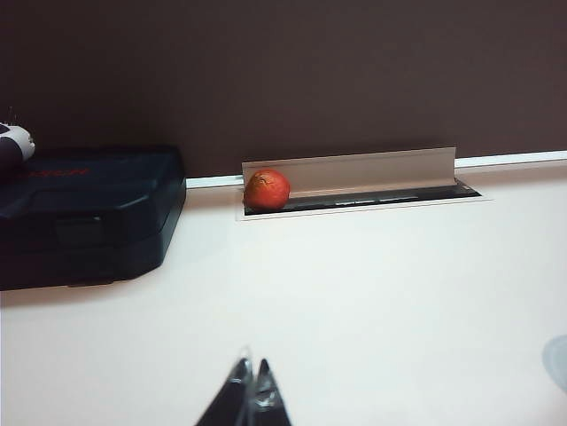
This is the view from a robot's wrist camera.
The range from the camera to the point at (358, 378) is 311 millimetres.
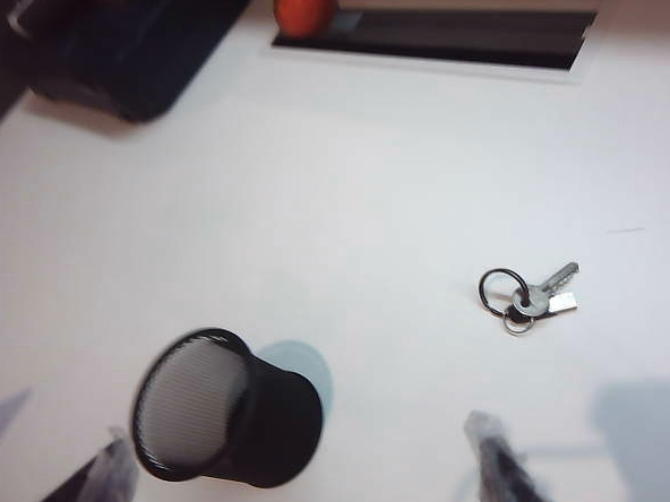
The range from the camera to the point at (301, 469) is 368 millimetres.
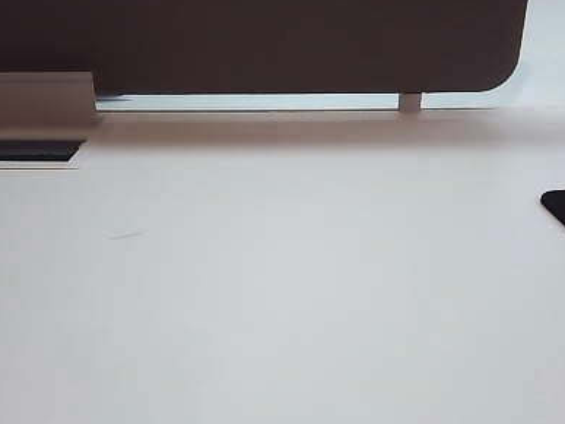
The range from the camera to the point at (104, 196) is 544 millimetres.
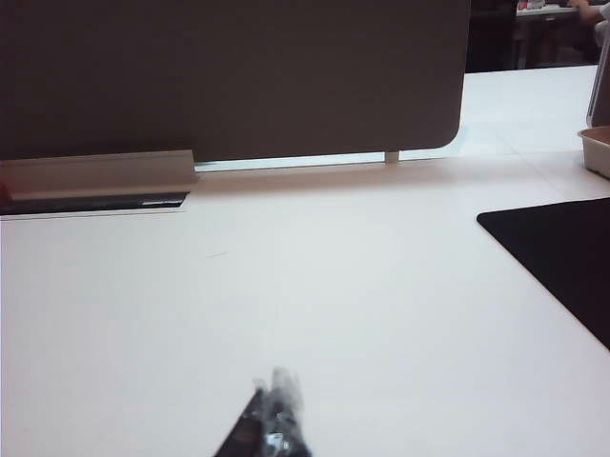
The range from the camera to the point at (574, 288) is 400 millimetres.
